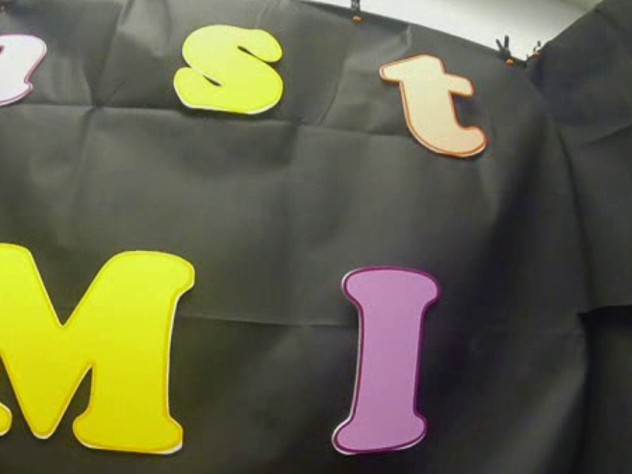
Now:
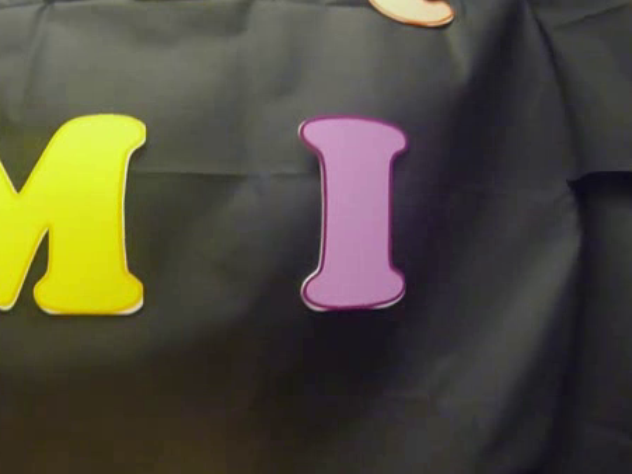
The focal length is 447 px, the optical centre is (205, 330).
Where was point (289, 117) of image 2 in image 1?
[330, 263]
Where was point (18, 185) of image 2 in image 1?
[63, 317]
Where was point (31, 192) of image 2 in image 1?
[76, 326]
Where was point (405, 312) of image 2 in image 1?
[423, 448]
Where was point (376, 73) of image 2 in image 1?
[412, 213]
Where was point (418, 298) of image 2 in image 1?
[435, 435]
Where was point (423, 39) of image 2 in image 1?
[457, 172]
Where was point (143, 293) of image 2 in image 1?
[183, 436]
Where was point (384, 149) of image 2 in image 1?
[418, 300]
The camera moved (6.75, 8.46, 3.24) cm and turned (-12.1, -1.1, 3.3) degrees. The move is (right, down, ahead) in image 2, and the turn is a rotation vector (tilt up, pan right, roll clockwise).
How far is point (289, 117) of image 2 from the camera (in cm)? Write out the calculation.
Match in image 1: (330, 263)
Lens distortion: too large to triangulate
Depth by eye ≈ 54.9 cm
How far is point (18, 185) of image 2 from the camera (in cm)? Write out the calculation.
Match in image 1: (63, 317)
Lens distortion: too large to triangulate
Depth by eye ≈ 54.4 cm
